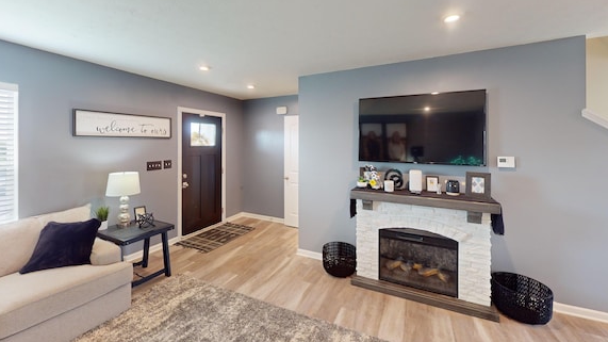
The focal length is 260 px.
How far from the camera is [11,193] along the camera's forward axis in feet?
7.87

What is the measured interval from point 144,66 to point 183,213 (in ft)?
7.49

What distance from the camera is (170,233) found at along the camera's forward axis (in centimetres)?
402

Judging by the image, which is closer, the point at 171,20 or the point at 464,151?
the point at 171,20

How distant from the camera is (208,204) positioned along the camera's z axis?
4737 millimetres

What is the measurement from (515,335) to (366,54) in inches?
112

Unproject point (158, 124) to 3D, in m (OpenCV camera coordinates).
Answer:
(-2.15, -0.69, 3.71)

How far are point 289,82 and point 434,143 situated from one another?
223 cm

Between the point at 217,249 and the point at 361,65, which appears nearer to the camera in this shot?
the point at 361,65

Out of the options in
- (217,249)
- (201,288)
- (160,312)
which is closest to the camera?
(160,312)

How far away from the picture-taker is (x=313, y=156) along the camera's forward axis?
3.53 meters

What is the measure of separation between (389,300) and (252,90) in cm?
366

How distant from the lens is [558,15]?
6.50 feet

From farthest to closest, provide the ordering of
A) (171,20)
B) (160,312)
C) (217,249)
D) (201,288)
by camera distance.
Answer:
(217,249) → (201,288) → (160,312) → (171,20)

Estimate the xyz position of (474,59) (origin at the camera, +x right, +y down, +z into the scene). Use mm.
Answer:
(1726, -1140, 2695)

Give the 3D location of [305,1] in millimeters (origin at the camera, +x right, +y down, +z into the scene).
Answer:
(2, -1149, 1749)

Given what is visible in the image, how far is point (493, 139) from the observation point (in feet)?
8.71

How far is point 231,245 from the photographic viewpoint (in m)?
4.02

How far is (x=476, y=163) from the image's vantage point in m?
2.62

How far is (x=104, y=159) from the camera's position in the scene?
3113 millimetres

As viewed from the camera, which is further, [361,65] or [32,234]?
[361,65]

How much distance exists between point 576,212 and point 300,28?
9.64ft

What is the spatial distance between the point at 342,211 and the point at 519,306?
1852 mm
